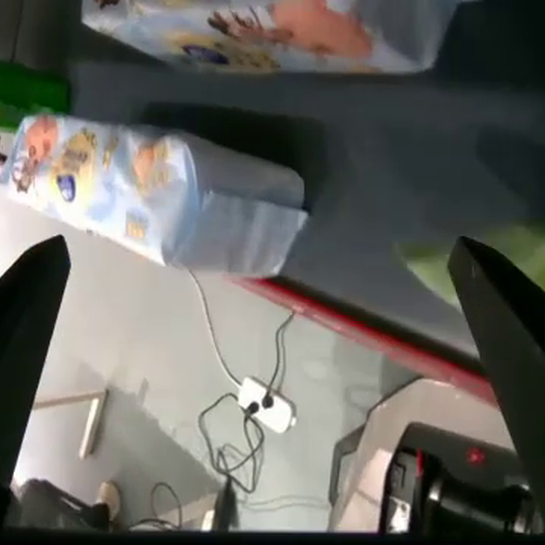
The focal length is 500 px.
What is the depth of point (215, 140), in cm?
38.9
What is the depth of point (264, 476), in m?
1.391
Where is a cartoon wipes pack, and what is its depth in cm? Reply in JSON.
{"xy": [194, 203], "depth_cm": 25.9}
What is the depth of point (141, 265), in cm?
182.1
